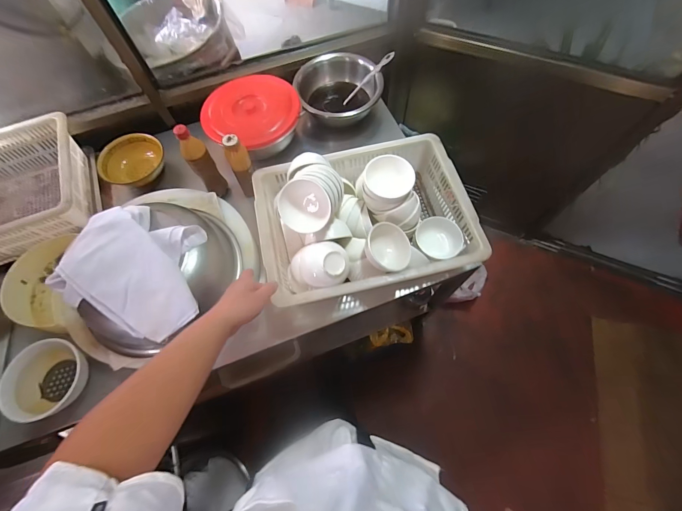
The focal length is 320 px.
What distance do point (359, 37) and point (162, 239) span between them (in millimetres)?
952

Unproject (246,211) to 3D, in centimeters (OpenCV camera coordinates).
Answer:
(-28.5, -13.3, 95.1)

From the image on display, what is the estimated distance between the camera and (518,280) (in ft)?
5.561

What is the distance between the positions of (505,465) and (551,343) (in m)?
0.610

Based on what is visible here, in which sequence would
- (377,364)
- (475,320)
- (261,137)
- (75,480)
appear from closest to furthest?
(75,480)
(261,137)
(377,364)
(475,320)

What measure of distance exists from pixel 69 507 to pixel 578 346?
189.9 cm

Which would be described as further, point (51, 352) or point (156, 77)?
point (156, 77)

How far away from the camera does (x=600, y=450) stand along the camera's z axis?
140.7 centimetres

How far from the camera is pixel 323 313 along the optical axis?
0.802 meters

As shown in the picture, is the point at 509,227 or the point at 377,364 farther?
the point at 509,227

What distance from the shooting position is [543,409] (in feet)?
4.962

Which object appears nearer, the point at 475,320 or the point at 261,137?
the point at 261,137

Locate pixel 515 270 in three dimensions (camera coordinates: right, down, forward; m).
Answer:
(0.942, 0.082, 1.710)

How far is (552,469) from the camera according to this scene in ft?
4.621

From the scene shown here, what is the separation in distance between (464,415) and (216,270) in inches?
55.14

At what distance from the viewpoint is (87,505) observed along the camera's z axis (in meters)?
0.254

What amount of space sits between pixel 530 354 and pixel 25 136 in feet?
7.040

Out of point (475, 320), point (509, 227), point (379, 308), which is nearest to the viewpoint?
point (379, 308)

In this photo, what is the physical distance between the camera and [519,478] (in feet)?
4.739

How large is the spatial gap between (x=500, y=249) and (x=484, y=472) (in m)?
1.087

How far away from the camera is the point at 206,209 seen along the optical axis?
0.863 m

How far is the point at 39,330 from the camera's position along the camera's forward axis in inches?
33.22

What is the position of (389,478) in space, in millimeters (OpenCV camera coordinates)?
(56, 258, 366)
